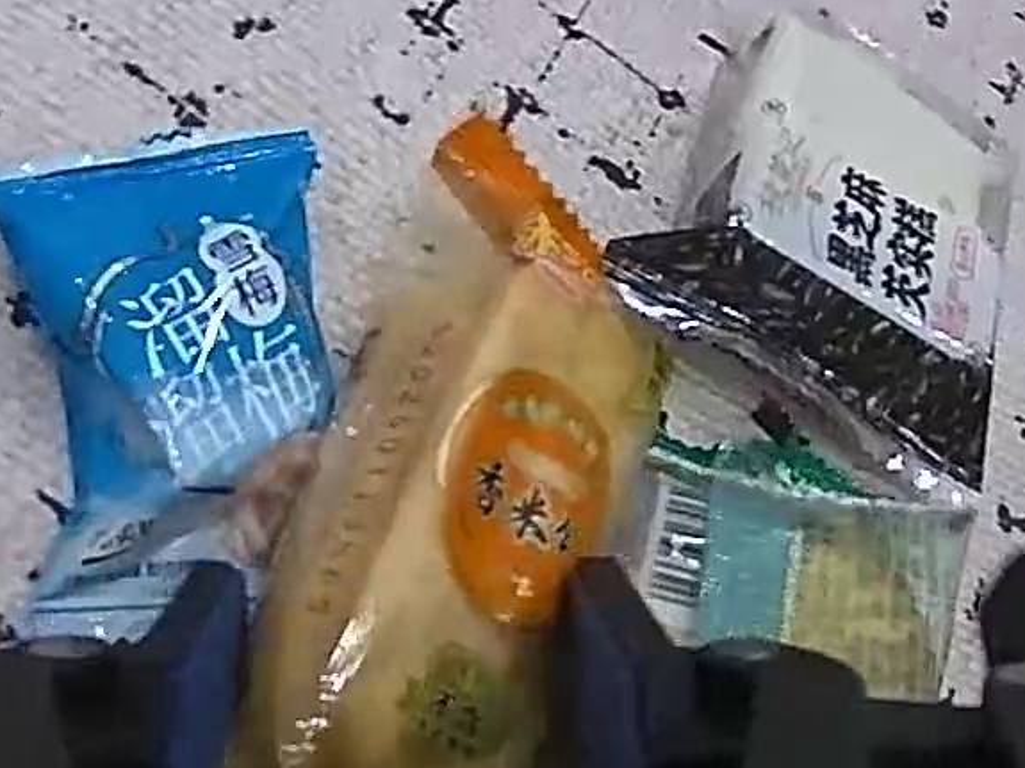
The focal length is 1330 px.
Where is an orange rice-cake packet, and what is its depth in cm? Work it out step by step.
Position in the image: (462, 514)
Opposite edges: (318, 464), (577, 559)
Apparent size = sqrt((577 - 318)**2 + (559 - 464)**2) = 276 px
True size ~ 3.2 cm
Depth = focal length * true size / apparent size = 1330 * 3.2 / 276 = 15.4 cm
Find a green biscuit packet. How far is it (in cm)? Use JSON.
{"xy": [801, 549], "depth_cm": 17.7}
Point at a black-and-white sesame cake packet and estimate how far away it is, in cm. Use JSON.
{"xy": [854, 246], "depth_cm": 19.7}
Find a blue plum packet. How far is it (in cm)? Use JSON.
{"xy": [186, 335], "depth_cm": 16.6}
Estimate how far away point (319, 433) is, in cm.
16.1
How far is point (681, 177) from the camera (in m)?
0.226
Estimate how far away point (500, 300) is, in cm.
16.3
